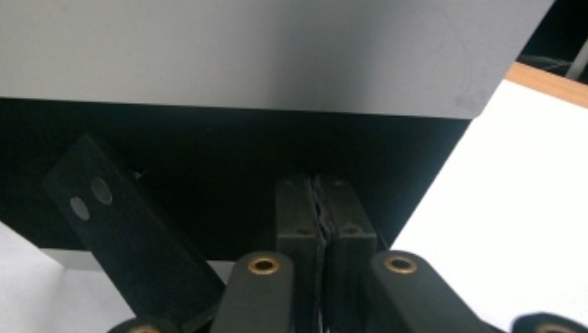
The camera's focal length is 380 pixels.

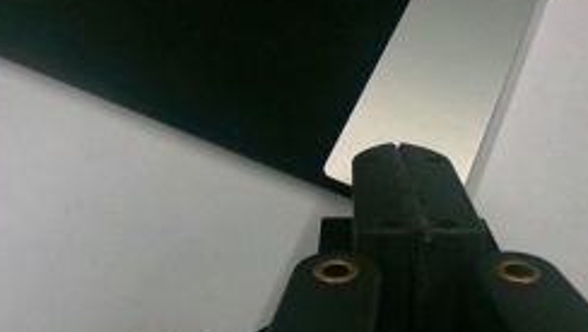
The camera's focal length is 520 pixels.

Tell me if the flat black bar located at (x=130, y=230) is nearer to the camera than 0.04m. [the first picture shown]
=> nope
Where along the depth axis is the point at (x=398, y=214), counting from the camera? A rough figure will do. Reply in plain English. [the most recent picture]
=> From the look of it, the point at (x=398, y=214) is 0.08m from the camera.
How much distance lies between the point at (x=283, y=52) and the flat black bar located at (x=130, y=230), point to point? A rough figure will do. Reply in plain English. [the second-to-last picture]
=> The point at (x=283, y=52) and the flat black bar located at (x=130, y=230) sit about 0.06m from each other.
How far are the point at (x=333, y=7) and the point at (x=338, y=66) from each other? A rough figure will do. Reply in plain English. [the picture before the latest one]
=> The direct distance between the point at (x=333, y=7) and the point at (x=338, y=66) works out to 0.01m.
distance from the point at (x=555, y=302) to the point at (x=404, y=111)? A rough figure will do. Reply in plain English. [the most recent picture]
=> The 3D distance between the point at (x=555, y=302) and the point at (x=404, y=111) comes to 0.06m.
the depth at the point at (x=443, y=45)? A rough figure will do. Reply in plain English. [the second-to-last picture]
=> Relative to the camera, the point at (x=443, y=45) sits at a depth of 0.07m.
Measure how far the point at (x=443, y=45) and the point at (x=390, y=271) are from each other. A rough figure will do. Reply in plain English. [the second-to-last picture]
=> The real-world distance between the point at (x=443, y=45) and the point at (x=390, y=271) is approximately 0.04m.
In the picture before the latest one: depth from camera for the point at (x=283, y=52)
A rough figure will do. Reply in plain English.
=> The depth of the point at (x=283, y=52) is 0.07m.
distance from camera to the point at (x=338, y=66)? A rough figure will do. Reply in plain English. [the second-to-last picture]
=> The z-distance from the camera to the point at (x=338, y=66) is 0.07m.
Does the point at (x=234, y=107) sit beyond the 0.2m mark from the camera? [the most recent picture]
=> nope
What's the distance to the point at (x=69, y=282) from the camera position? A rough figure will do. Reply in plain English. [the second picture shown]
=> The distance from the camera to the point at (x=69, y=282) is 0.11m.
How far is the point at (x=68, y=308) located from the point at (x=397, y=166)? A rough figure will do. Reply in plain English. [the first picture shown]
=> The 3D distance between the point at (x=68, y=308) and the point at (x=397, y=166) comes to 0.17m.
